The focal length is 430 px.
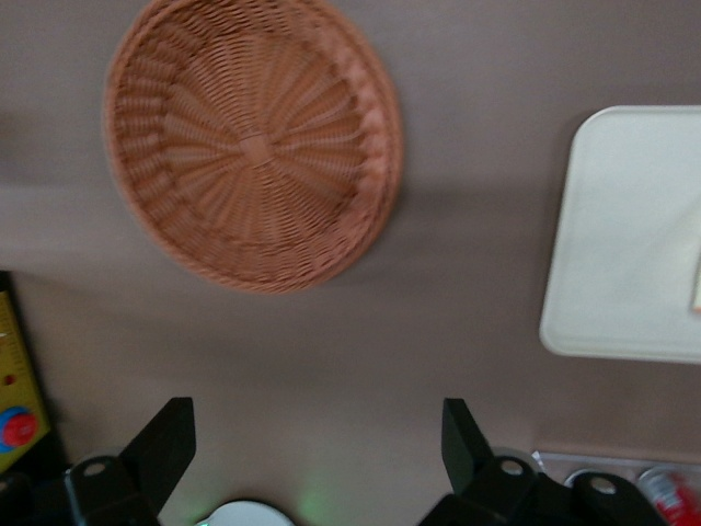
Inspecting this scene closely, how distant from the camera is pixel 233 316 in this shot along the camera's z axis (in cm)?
53.7

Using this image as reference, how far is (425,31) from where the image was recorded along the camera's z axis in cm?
39.6

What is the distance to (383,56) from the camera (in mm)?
407

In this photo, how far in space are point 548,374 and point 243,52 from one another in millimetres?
490

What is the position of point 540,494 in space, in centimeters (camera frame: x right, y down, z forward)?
(4.4, 5.3, 10.0)

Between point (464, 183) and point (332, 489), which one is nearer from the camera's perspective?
point (464, 183)

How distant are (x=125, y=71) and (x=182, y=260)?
0.617ft

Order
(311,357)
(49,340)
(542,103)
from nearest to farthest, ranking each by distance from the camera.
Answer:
1. (542,103)
2. (311,357)
3. (49,340)

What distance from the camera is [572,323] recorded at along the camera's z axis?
0.481 m

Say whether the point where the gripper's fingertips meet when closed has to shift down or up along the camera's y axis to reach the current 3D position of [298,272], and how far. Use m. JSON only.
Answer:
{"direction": "up", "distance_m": 0.049}

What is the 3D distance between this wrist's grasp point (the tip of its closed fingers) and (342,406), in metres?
0.423

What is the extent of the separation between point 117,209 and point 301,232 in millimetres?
229

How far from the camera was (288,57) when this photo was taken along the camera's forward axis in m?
0.408

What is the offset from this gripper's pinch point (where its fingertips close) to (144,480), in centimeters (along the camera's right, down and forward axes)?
(-4.4, 0.5, -5.0)

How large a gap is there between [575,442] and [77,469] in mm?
585

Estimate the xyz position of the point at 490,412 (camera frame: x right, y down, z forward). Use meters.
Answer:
(0.174, 0.183, 0.539)

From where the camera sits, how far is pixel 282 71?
413 millimetres

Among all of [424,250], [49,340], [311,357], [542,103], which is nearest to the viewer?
[542,103]

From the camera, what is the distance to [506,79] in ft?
1.318

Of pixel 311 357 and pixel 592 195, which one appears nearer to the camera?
pixel 592 195

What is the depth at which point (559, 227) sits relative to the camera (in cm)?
44.4

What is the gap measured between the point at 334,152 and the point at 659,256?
357 mm

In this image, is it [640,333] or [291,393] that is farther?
[291,393]

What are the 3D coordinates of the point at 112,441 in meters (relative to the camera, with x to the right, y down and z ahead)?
(-0.369, 0.264, 0.646)

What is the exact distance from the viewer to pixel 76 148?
0.484 meters

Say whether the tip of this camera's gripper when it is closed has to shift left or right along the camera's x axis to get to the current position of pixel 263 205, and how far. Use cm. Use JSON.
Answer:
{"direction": "left", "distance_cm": 8.7}

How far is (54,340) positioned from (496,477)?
0.667 metres
